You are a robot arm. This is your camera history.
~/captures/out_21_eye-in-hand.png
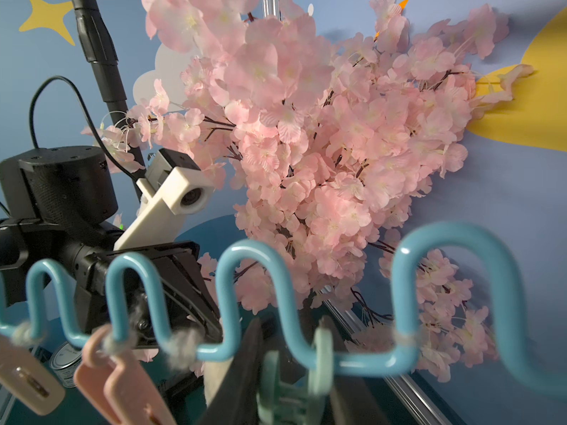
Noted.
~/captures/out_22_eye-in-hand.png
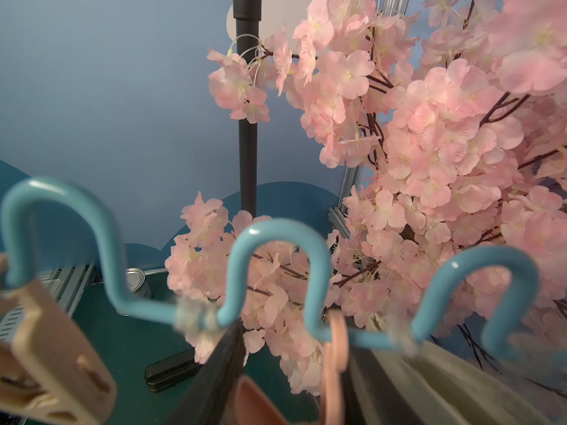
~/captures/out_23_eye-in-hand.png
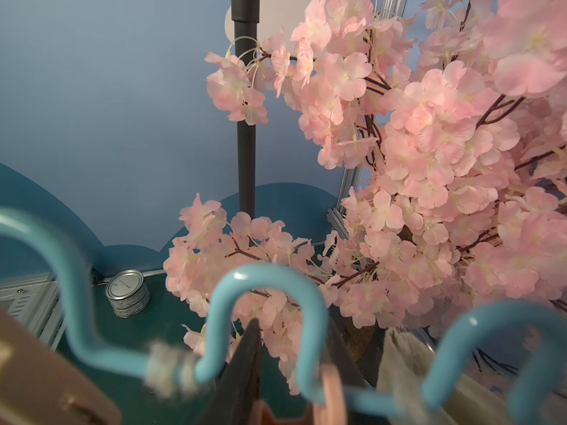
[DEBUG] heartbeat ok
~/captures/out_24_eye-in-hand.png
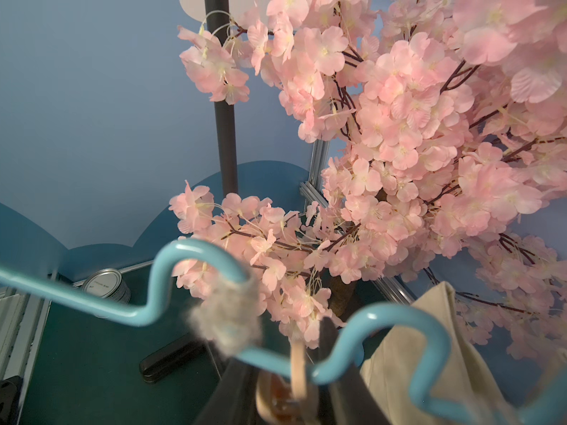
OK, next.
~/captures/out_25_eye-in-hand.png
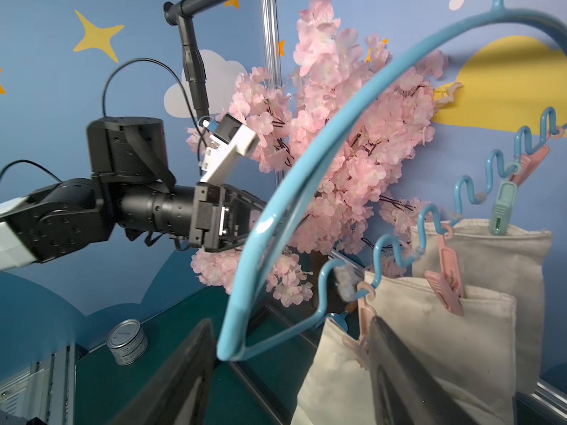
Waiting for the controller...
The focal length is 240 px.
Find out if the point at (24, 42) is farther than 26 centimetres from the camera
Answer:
Yes.
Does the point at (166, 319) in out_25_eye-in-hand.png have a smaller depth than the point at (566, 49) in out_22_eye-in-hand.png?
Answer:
No.
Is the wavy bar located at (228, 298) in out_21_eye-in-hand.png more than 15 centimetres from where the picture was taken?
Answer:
No.
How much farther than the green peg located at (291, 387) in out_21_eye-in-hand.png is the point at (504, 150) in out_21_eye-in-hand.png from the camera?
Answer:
18.0 centimetres.
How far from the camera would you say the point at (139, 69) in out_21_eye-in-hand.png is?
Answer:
52.0 centimetres.
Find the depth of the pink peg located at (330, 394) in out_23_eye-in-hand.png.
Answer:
6.6 centimetres.
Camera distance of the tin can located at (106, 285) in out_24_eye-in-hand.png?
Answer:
53.1 centimetres.
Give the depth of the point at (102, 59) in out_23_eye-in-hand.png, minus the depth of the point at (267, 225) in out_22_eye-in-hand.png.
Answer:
35.2 centimetres.
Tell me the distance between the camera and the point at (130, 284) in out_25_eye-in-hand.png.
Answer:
72.5 centimetres.
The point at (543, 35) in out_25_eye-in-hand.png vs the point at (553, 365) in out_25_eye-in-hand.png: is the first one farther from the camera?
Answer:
No.
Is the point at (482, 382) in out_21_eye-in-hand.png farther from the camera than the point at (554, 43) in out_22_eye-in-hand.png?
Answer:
Yes.
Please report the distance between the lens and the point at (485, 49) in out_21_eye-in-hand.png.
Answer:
23.0 centimetres.
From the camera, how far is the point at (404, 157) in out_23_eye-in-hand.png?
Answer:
23.7 centimetres.
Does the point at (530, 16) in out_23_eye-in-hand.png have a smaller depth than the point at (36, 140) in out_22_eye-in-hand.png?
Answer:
Yes.
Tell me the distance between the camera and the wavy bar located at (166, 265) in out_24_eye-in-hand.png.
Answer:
6.8 centimetres.
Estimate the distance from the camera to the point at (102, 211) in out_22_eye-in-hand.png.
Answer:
6.6 centimetres.
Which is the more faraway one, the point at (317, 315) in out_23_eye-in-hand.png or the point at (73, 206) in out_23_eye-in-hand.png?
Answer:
The point at (73, 206) in out_23_eye-in-hand.png.
